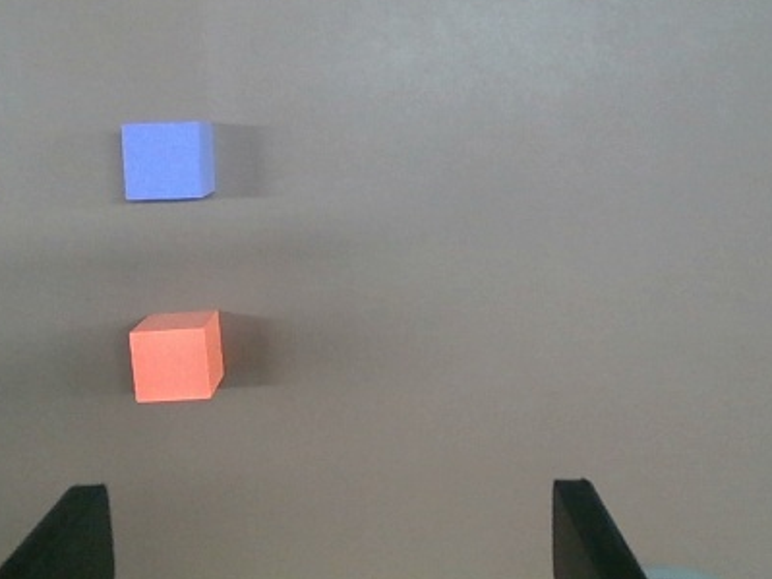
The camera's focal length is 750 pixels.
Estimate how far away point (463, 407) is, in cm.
68.4
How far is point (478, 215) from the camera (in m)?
0.66
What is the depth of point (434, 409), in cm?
68.4
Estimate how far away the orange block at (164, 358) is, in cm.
61.1
